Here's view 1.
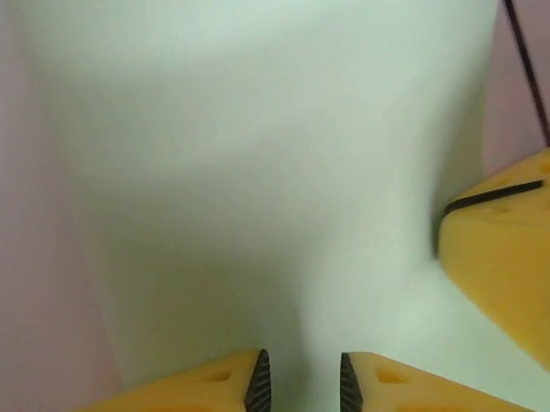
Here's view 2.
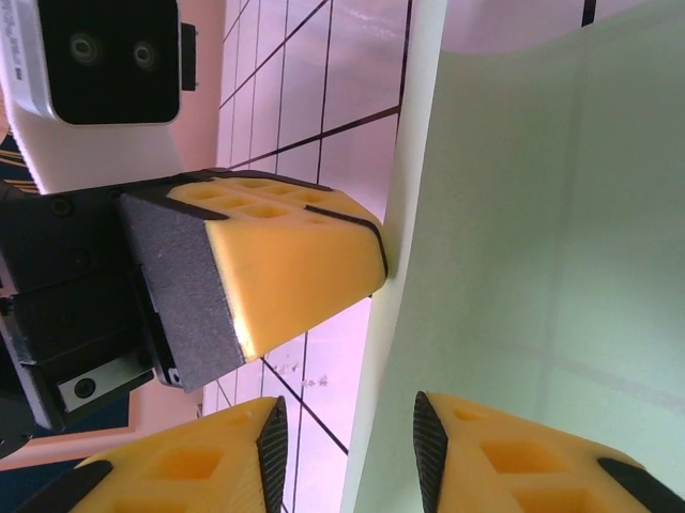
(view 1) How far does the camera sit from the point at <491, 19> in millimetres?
122 mm
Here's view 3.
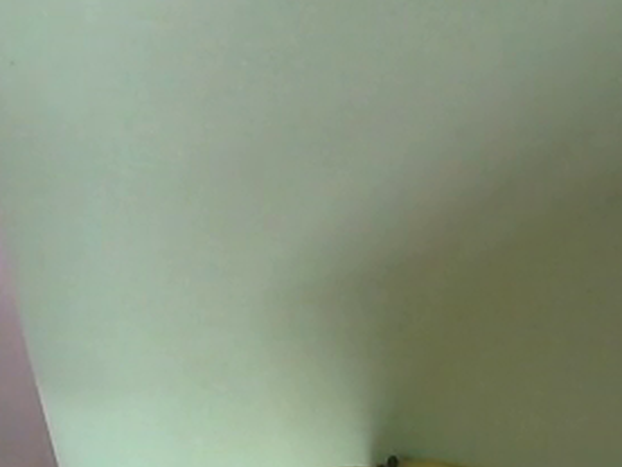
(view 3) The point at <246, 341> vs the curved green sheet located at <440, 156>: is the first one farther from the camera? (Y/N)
Y
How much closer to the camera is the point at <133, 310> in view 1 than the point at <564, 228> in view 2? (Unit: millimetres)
47 mm
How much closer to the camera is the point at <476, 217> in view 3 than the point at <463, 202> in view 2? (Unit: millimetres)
94 mm
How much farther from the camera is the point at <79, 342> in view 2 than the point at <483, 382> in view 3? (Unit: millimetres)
36 mm
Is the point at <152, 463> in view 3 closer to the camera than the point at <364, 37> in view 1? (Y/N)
N
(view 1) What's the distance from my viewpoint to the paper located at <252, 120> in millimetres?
95 mm
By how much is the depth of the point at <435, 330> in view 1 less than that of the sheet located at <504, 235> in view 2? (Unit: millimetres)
38 mm
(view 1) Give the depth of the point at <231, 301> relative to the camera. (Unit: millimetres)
95 mm
